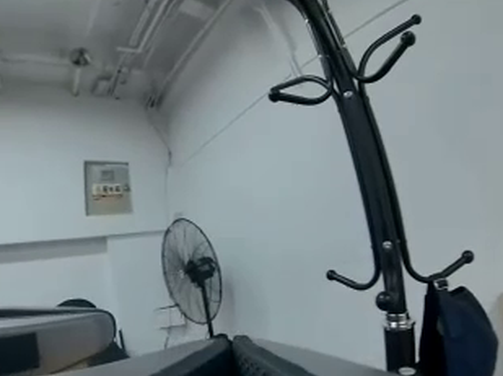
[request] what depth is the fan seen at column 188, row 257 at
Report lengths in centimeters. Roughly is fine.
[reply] 198
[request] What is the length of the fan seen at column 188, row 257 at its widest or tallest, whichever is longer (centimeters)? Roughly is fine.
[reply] 88
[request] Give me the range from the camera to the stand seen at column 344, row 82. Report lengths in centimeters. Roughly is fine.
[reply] 39
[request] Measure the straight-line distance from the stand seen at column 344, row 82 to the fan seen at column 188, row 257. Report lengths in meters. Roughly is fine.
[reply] 1.79
